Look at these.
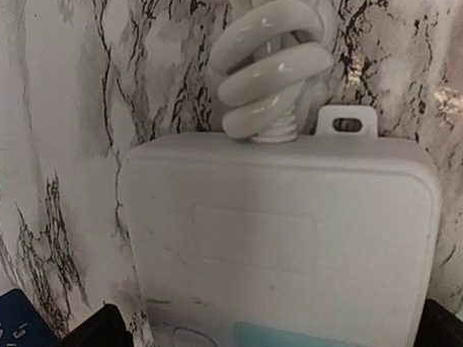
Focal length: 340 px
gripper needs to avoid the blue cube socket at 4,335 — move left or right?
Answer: right
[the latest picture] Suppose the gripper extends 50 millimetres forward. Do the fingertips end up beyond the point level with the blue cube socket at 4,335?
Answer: yes
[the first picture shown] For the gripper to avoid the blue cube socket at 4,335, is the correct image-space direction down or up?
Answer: up
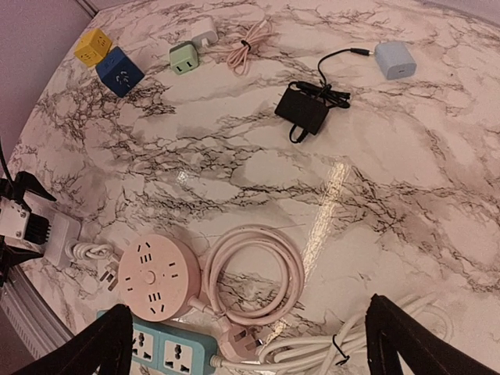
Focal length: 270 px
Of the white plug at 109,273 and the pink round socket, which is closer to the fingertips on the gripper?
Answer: the pink round socket
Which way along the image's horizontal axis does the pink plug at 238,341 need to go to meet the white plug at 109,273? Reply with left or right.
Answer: left
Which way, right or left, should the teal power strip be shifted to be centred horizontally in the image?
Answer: right
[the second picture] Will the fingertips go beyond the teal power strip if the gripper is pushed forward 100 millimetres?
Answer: yes
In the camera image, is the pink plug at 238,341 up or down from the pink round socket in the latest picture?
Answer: down
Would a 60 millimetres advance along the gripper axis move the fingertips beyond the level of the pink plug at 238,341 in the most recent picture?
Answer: no
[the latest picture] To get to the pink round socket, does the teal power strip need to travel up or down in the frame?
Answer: up
